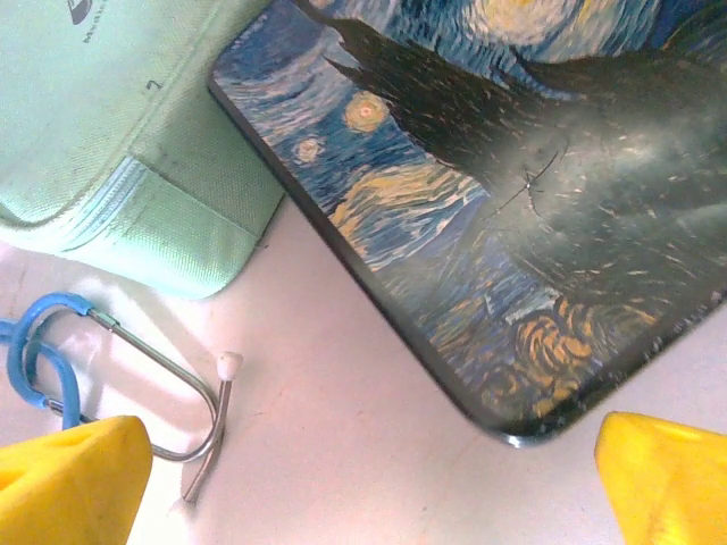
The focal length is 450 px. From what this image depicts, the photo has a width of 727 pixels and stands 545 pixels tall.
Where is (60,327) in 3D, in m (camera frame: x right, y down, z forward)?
(-0.200, 0.037, 0.292)

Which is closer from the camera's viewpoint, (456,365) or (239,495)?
(456,365)

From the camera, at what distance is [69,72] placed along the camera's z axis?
217mm

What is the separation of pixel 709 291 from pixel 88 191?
202mm

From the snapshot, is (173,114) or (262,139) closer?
(262,139)

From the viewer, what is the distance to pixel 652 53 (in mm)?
108

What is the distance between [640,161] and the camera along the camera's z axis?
3.96 inches

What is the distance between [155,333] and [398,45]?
8.18 inches

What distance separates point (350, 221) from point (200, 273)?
13.1cm

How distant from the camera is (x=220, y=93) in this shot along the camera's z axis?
0.555 feet

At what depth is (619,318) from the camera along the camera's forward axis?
92mm

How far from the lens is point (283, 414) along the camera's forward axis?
21.0 centimetres

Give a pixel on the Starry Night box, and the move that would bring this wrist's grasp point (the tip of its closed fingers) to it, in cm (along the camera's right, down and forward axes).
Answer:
[477,227], offset (2.7, -4.6, 1.7)

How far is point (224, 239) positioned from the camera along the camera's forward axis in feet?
0.743

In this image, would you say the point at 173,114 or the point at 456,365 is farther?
the point at 173,114

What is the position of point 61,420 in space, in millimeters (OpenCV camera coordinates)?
(-181, 89, 265)

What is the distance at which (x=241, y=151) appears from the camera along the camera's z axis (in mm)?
215

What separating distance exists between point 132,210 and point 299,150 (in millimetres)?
87
